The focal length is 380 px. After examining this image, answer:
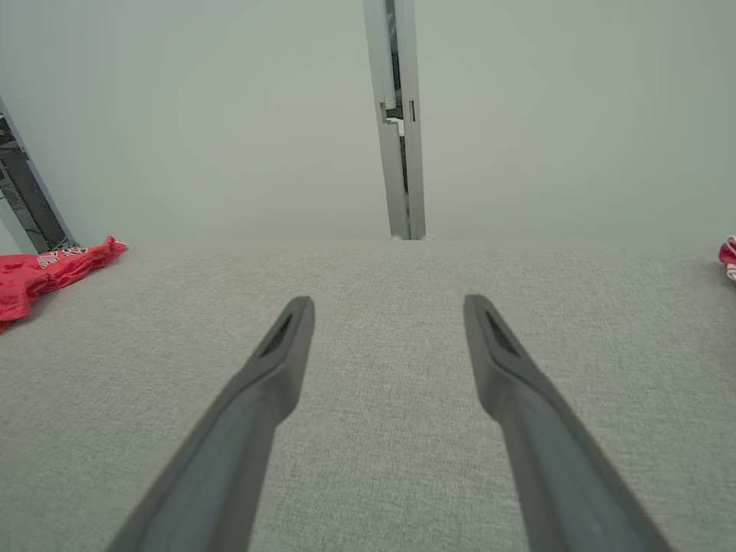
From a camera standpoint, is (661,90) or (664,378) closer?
(664,378)

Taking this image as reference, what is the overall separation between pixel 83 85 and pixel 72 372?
2.680 ft

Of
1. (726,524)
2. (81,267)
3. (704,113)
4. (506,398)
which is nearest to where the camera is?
(506,398)

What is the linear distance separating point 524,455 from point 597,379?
0.711 ft

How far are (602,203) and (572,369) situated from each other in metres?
0.522

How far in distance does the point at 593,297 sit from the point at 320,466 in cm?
26.0

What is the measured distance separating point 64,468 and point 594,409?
34.2 cm

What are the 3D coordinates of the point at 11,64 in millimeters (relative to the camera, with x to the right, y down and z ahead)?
(-840, -498, 858)

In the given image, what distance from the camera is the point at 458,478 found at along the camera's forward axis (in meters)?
0.204

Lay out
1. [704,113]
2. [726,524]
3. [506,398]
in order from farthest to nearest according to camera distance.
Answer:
1. [704,113]
2. [726,524]
3. [506,398]

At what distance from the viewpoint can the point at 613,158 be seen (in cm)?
61.5

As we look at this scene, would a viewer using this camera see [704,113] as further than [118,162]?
No

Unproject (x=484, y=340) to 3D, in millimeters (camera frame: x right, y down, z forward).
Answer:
(28, 15, 89)

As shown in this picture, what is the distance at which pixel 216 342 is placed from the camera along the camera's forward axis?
0.330 m

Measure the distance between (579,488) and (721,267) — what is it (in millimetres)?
420

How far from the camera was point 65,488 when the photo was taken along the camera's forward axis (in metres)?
0.235

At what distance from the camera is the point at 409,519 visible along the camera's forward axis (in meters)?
0.191

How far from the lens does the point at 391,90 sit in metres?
0.666

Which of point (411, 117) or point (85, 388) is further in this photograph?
point (411, 117)

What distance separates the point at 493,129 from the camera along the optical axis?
646 mm

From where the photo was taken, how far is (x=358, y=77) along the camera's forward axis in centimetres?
66.7

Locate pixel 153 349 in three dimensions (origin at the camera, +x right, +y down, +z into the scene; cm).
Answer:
(-18.7, 6.5, 33.4)

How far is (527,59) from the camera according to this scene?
22.86 inches
